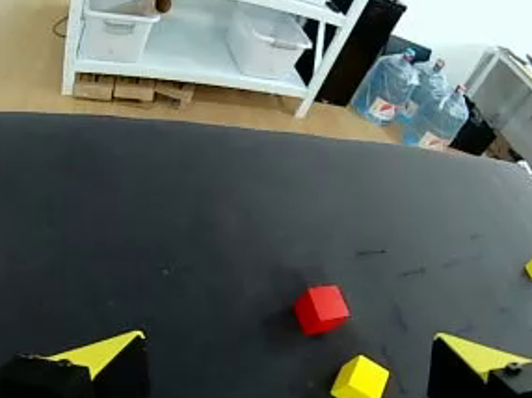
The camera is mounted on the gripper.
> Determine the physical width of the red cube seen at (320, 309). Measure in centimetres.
4.1 centimetres
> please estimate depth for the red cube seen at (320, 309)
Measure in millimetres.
298 millimetres
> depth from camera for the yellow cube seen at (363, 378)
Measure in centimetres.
26.9 centimetres
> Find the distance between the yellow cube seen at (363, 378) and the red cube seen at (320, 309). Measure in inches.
2.5 inches
